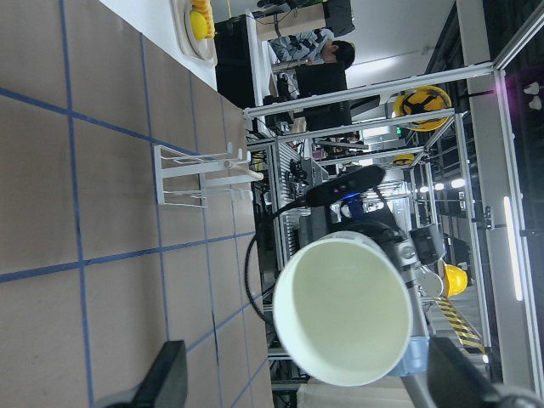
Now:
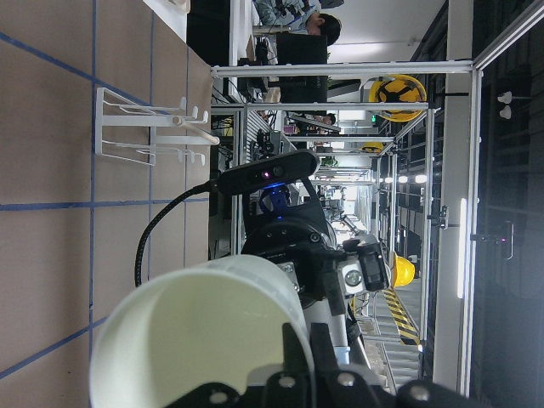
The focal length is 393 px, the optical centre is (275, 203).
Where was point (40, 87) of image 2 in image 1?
[111, 153]
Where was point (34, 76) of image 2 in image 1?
[106, 145]
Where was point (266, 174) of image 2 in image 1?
moved
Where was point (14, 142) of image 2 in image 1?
[97, 203]
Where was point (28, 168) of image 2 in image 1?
[110, 224]
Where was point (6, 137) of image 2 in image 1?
[91, 200]
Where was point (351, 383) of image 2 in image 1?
on the gripper
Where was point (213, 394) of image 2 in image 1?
on the gripper
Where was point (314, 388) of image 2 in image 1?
on the gripper
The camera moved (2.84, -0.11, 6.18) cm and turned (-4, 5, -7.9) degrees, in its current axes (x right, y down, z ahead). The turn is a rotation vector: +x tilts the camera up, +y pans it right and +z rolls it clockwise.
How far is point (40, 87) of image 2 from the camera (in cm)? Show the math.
Same point in image 1: (111, 153)
Lens distortion: small
With the camera's turn undone = (111, 153) rotated by (4, -5, 7.9) degrees = (78, 96)
Parallax in x = 78 − 40 = 38 px
Pixels from centre = 78 − 275 = -197 px
Depth = (focal length × move right − pixels from centre × move ahead) / parallax = (393 × 2.84 − (-197) × 6.18) / 38 = (1116.12 − (-1217.46)) / 38 = 2333.58 / 38 = 61.4 cm
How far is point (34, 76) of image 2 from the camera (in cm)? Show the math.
Same point in image 1: (106, 145)
Lens distortion: small
With the camera's turn undone = (106, 145) rotated by (4, -5, 7.9) degrees = (73, 87)
Parallax in x = 73 − 34 = 39 px
Pixels from centre = 73 − 275 = -202 px
Depth = (focal length × move right − pixels from centre × move ahead) / parallax = (393 × 2.84 − (-202) × 6.18) / 39 = (1116.12 − (-1248.36)) / 39 = 2364.48 / 39 = 60.6 cm
